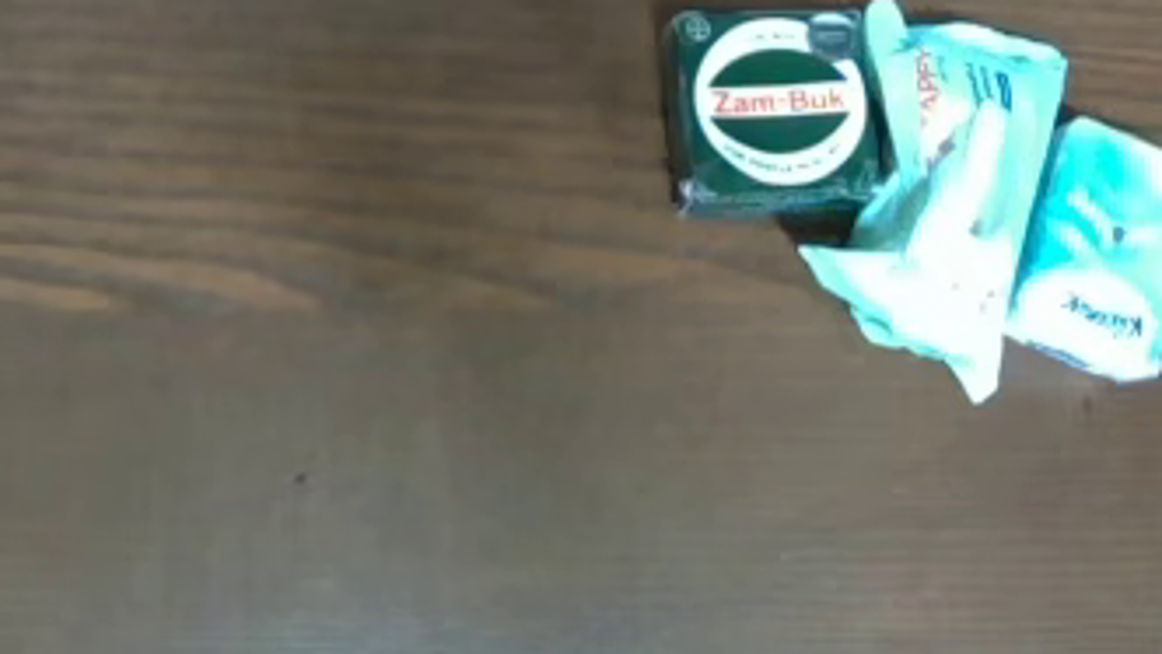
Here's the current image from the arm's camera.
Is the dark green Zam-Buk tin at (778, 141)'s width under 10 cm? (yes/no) Yes.
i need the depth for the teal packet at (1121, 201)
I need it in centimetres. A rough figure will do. Approx. 36 cm.
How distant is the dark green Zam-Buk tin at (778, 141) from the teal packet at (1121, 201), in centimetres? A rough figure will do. Approx. 11 cm.
